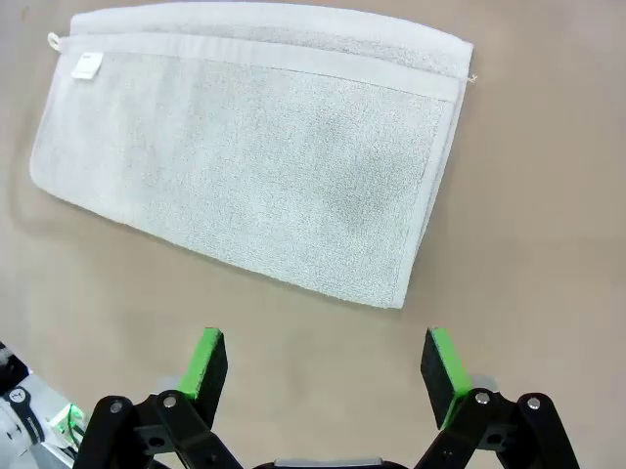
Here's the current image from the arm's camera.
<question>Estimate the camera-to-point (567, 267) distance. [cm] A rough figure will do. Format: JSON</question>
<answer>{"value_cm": 20}</answer>
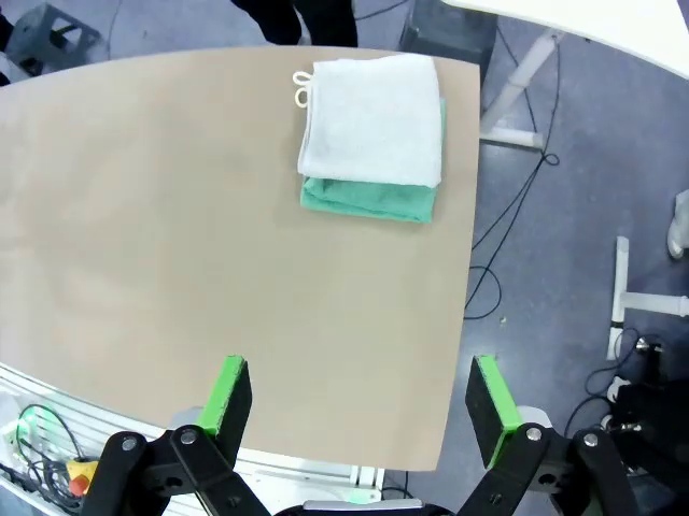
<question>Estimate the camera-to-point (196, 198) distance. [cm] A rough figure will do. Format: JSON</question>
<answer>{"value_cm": 53}</answer>
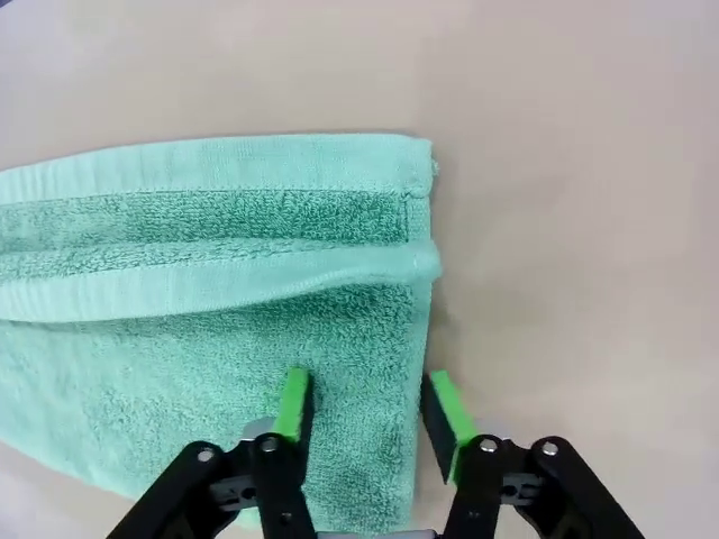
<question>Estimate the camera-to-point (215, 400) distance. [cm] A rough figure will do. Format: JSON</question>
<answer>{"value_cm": 15}</answer>
